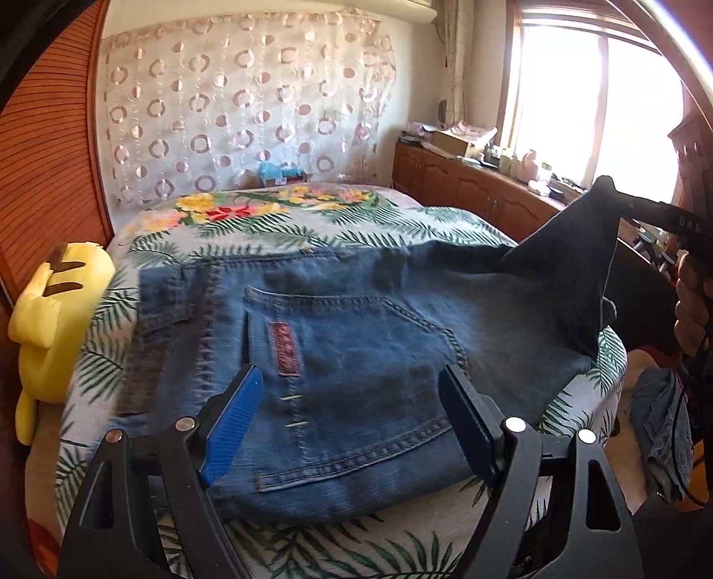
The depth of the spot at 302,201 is 1.135 metres.
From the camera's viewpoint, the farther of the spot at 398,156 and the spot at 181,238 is the spot at 398,156.
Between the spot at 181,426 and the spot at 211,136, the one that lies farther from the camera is the spot at 211,136.
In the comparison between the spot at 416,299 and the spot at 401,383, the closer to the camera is the spot at 401,383.
